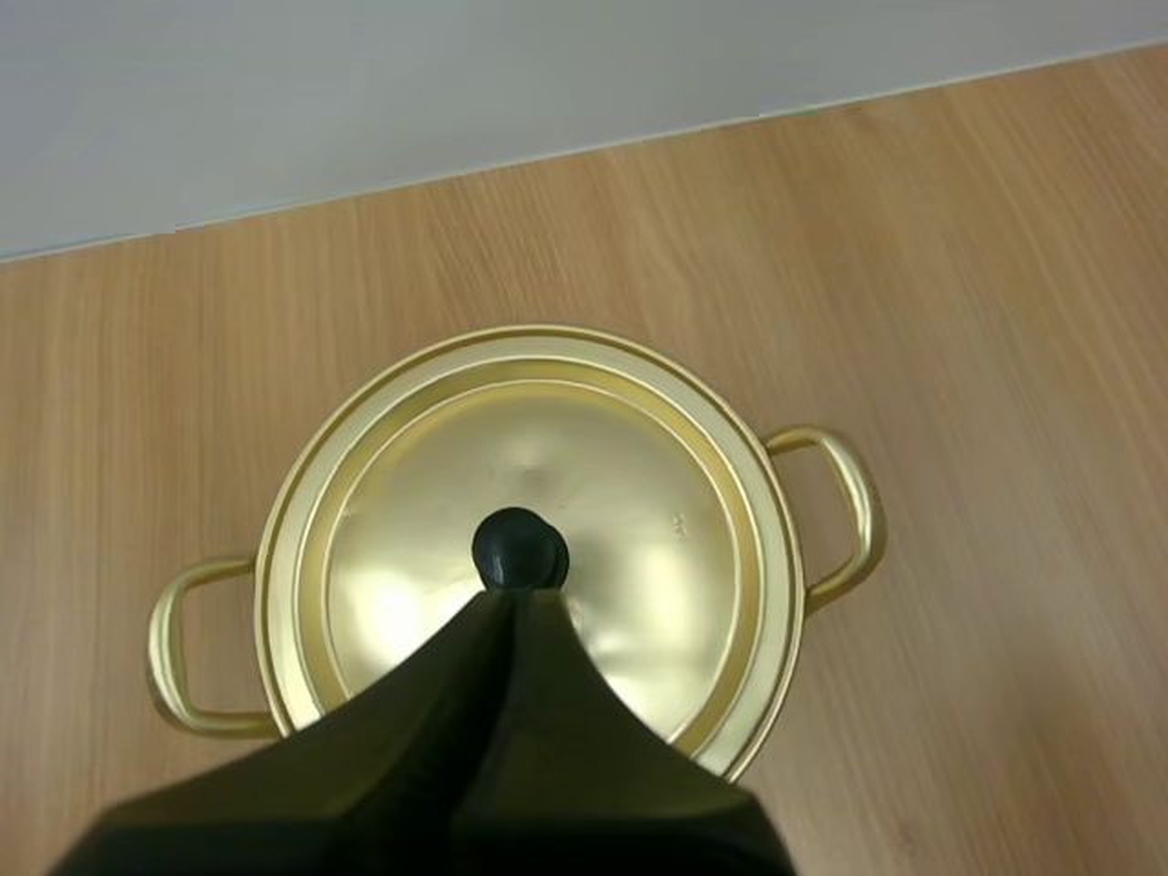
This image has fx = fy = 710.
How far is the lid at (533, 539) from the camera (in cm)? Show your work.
Physical size ≈ 16.7 cm
Opposite edges: (272, 514), (800, 566)
Size in pixels = √((800 - 272)² + (566 - 514)²) = 531 px
Depth = focal length × physical size / size in pixels = 710 × 16.7 / 531 = 22.3 cm
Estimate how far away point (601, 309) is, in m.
0.328
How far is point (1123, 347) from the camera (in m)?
0.315
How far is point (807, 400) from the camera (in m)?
0.310
